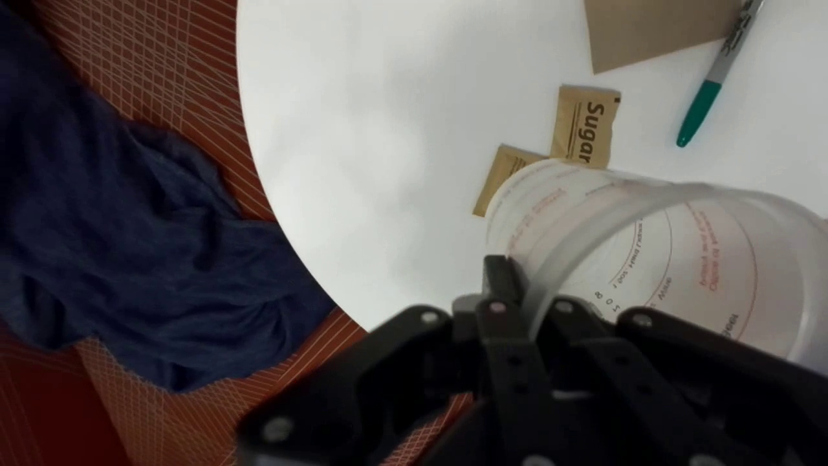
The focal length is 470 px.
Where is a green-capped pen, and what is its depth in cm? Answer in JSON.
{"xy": [706, 98], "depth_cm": 35.3}
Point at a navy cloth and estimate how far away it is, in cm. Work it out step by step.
Location: (139, 267)
Opposite edges: (27, 341), (179, 137)
Apparent size = √((179 - 27)² + (341 - 137)²) = 254 px
Actual size ≈ 38.0 cm
Depth = focal length × actual size / apparent size = 470 × 38.0 / 254 = 70.3 cm
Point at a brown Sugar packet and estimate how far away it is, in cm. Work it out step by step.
Location: (587, 104)
Opposite edges: (556, 122), (612, 130)
Apparent size = √((612 - 556)² + (130 - 122)²) = 57 px
Actual size ≈ 4.4 cm
Depth = focal length × actual size / apparent size = 470 × 4.4 / 57 = 36.3 cm
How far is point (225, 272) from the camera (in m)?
0.714
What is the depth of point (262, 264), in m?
0.720
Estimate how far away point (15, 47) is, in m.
0.575
